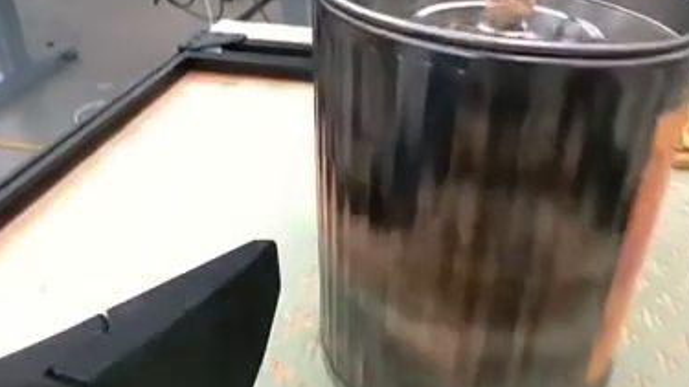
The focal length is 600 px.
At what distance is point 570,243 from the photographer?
103mm

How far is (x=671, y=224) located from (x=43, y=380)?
7.70 inches

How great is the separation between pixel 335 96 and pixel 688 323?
121mm

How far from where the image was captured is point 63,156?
51.6cm

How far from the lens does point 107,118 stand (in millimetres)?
570

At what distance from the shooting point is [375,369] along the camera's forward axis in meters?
0.131

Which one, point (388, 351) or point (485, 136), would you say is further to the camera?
point (388, 351)

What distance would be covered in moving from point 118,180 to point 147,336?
0.461 meters

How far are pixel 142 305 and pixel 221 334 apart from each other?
1.2cm

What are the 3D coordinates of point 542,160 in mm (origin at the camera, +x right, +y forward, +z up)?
(32, 93, 5)

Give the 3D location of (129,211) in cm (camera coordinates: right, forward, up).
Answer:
(-15.5, 47.0, -1.3)

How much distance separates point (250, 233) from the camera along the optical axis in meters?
0.445

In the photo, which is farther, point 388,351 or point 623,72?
point 388,351

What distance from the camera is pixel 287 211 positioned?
0.467 meters

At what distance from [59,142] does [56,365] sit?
1.673ft

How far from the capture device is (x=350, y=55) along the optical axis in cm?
10.0

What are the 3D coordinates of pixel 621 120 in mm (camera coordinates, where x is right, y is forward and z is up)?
(45, 91, 12)

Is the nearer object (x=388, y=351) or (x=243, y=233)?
(x=388, y=351)

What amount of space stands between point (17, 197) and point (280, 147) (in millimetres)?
199

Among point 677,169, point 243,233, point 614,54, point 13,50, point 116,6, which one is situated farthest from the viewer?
point 116,6

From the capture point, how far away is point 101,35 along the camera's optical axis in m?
3.184

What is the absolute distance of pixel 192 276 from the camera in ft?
0.304

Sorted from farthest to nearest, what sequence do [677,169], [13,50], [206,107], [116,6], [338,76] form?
[116,6] > [13,50] > [206,107] > [677,169] > [338,76]
